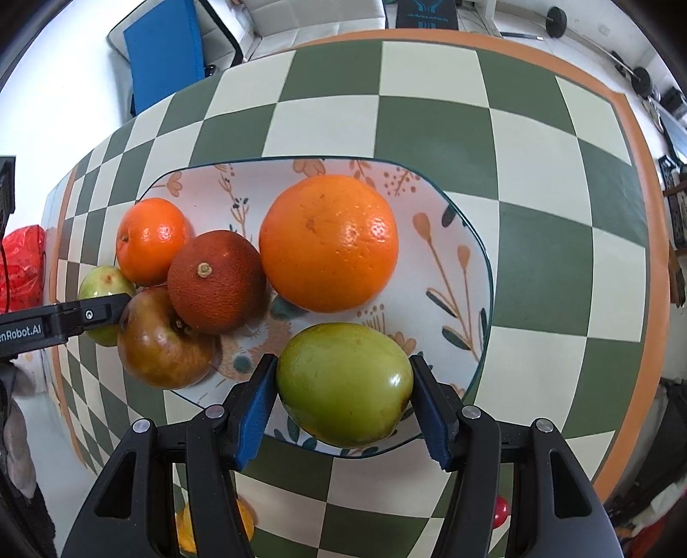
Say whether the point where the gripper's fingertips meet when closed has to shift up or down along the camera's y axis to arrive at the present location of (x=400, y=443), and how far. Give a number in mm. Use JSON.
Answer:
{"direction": "down", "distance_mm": 40}

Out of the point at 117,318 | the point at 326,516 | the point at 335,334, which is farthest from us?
the point at 326,516

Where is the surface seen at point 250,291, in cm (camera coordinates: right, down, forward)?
(-4.4, 0.0, 12.2)

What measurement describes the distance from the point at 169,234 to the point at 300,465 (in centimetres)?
17.9

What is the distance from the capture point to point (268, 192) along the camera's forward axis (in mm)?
148

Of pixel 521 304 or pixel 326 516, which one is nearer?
pixel 521 304

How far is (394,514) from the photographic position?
142 mm

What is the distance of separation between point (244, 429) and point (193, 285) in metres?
0.072

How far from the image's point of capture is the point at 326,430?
0.085 metres

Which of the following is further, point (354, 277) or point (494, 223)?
point (494, 223)

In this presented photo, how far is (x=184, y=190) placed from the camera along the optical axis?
16.2 centimetres

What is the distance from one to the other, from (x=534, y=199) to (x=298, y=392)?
17.1 centimetres

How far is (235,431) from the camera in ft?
0.215

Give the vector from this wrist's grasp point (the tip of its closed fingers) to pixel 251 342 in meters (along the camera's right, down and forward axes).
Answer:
(-0.057, -0.005, 0.028)

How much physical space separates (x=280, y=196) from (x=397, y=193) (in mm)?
59

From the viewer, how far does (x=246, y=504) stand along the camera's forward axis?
16.9 cm

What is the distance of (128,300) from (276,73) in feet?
0.711

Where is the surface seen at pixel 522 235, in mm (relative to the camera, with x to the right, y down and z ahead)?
(109, -34, 130)

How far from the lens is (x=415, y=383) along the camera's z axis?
9.3 cm

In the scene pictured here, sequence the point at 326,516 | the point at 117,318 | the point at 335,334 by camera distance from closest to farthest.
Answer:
the point at 335,334 → the point at 117,318 → the point at 326,516

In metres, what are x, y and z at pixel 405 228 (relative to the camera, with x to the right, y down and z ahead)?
(0.033, -0.033, 0.132)

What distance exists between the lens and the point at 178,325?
12.3 centimetres

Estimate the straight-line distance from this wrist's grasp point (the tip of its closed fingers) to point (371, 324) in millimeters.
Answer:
27

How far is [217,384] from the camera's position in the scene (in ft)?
0.504

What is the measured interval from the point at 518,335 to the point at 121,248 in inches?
10.11

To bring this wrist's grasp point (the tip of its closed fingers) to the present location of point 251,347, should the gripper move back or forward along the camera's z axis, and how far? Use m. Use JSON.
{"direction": "forward", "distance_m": 0.028}

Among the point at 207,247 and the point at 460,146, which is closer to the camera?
the point at 207,247
